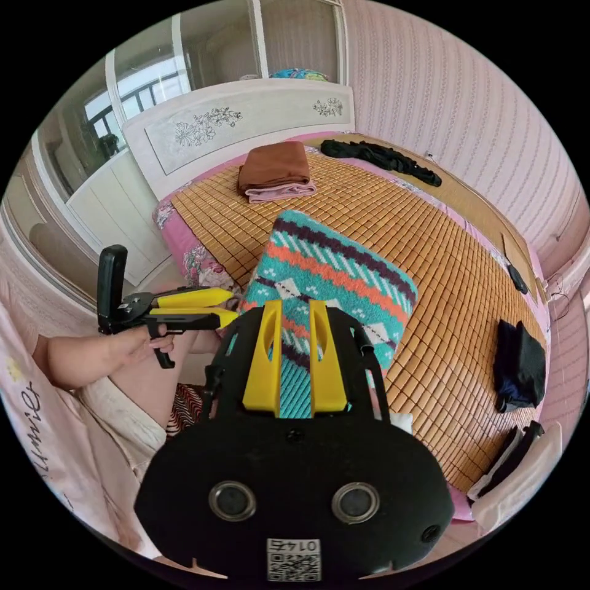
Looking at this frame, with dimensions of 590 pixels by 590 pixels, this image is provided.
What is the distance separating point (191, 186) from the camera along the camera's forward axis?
0.78 meters

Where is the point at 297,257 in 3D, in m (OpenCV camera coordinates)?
(0.001, -0.074, 0.285)

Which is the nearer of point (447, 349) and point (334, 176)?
point (447, 349)

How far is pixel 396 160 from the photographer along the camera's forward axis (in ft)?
2.53

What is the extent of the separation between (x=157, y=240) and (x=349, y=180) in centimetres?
140.5

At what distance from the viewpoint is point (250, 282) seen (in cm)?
29.8

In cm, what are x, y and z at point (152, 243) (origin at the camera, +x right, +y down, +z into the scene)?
(-113.3, -45.3, 102.6)

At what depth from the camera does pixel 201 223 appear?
58.3 centimetres

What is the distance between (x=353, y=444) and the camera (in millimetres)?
41

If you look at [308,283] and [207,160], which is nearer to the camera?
[308,283]

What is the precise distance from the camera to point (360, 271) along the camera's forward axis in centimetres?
25.9

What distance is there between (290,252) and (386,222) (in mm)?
483

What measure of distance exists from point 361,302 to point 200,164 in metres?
1.26

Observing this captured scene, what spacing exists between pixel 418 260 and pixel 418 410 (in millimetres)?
441

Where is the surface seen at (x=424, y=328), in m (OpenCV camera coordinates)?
(0.328, 0.071, 0.367)

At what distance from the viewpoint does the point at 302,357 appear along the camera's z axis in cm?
26.5

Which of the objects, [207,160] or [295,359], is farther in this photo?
[207,160]

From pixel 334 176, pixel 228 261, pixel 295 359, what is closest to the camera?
pixel 295 359

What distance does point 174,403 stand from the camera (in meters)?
0.38

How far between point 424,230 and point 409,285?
1.552ft

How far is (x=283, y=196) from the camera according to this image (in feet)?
1.99

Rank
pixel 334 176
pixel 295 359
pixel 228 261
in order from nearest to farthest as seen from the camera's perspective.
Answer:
1. pixel 295 359
2. pixel 228 261
3. pixel 334 176

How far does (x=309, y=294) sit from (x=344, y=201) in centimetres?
52.9
